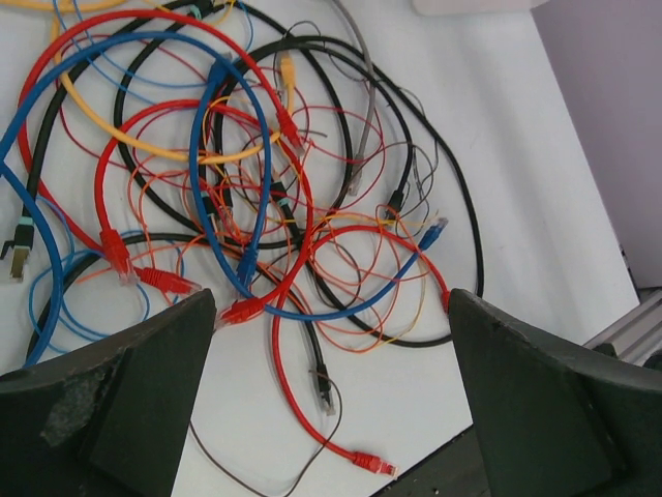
Q1. 5.8 centimeters forward along the gripper axis — would that still leave it short of the red plug at (116, 253)?
A1. Yes.

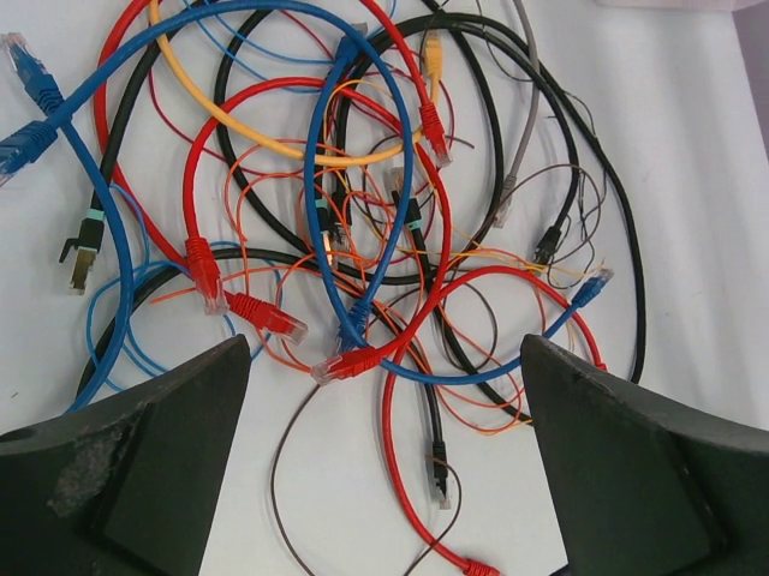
Q2. 11 centimeters forward along the gripper axis — would that still leave it short of the red plug at (201, 264)?
A2. No.

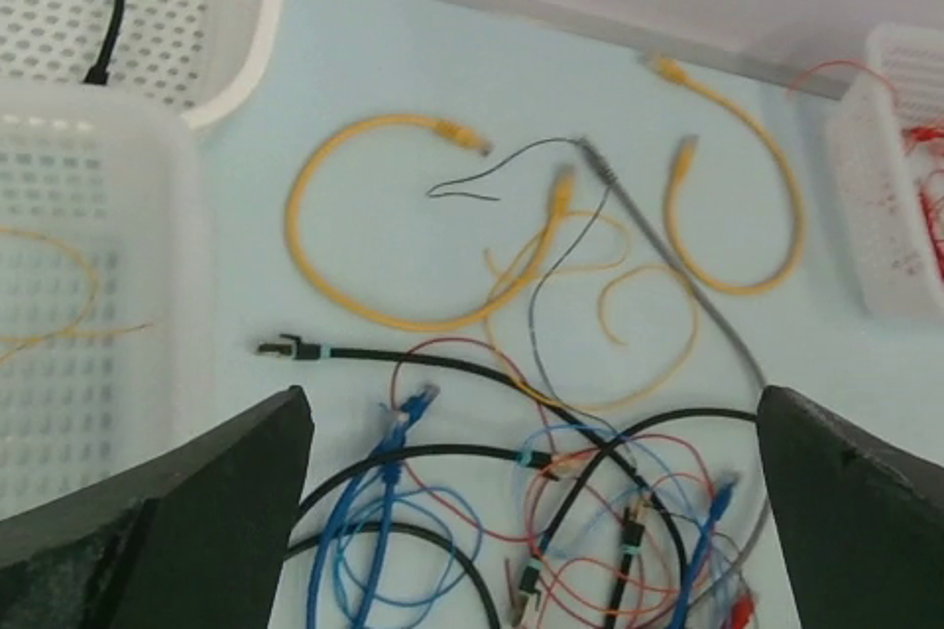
Q3. 90 centimeters forward along the gripper axis — would that still leave it short of the yellow plug at (453, 132)?
A3. No.

